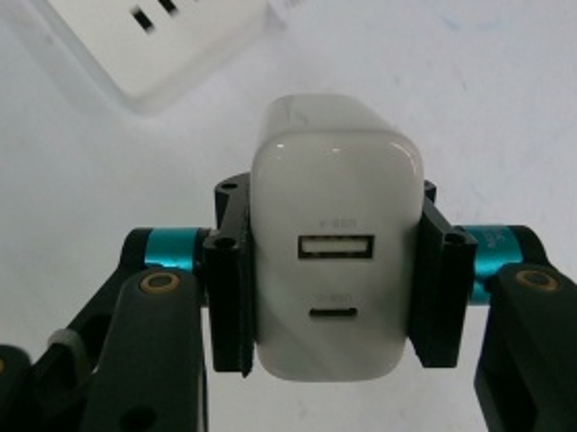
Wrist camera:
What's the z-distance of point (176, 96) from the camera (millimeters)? 229mm
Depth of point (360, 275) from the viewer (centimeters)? 9.5cm
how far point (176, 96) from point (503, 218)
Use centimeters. 18.8cm
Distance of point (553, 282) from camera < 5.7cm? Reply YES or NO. NO
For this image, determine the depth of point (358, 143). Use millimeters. 86mm
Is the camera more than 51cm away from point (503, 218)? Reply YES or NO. NO
